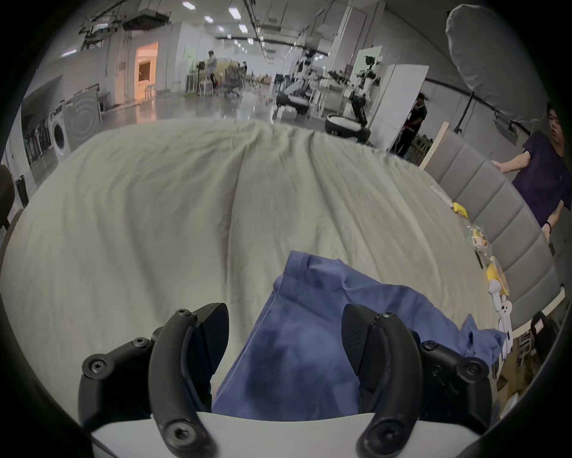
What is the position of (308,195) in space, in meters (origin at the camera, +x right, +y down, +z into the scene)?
(0.040, -0.062, 0.302)

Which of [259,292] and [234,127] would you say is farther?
[234,127]

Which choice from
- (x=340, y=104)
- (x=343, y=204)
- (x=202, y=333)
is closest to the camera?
(x=202, y=333)

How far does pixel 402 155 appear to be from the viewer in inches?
126.59

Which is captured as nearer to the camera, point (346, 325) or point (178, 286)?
point (346, 325)

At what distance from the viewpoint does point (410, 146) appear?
10.032 ft

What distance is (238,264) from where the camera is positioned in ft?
0.60

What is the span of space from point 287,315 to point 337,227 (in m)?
0.16

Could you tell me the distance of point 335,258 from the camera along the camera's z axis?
221 millimetres

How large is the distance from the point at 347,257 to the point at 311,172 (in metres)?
0.22

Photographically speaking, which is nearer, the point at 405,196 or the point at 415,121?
the point at 405,196

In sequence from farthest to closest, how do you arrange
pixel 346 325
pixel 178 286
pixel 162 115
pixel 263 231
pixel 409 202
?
pixel 162 115
pixel 409 202
pixel 263 231
pixel 178 286
pixel 346 325

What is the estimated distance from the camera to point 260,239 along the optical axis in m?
0.21

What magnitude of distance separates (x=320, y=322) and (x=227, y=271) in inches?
4.32

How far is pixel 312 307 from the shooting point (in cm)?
15.7

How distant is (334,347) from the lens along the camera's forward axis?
0.14 meters

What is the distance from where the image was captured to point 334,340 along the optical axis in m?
0.14

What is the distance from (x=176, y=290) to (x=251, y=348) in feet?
0.31

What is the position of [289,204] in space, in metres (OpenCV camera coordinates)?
(0.005, -0.041, 0.273)

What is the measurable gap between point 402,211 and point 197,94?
5770mm

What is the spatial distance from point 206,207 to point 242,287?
13.1 cm

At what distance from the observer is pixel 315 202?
0.29 m

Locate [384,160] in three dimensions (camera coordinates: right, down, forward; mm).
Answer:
(434, -303, 627)
